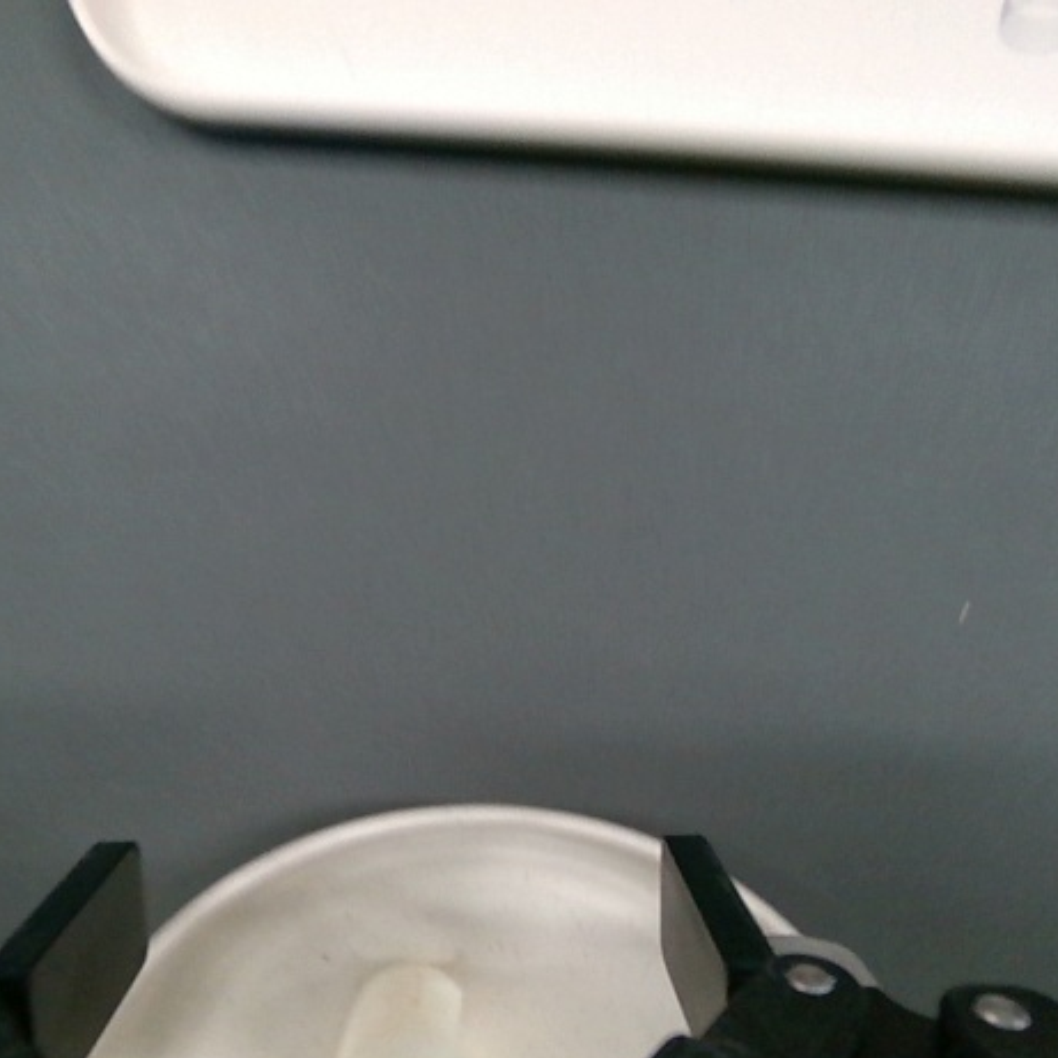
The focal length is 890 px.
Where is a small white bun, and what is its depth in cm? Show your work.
Pixel: (411, 1036)
Endpoints: (343, 1032), (462, 1032)
Apparent span = 462 − 343 = 119 px
True span ≈ 2.9 cm
Depth = focal length × true span ÷ apparent span = 890 × 2.9 ÷ 119 = 21.7 cm
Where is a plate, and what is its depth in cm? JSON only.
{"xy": [524, 921], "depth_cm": 21.9}
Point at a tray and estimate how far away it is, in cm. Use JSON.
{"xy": [639, 69], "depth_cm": 20.9}
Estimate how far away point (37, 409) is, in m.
0.219
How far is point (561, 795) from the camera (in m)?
0.223
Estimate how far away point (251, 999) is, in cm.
21.7
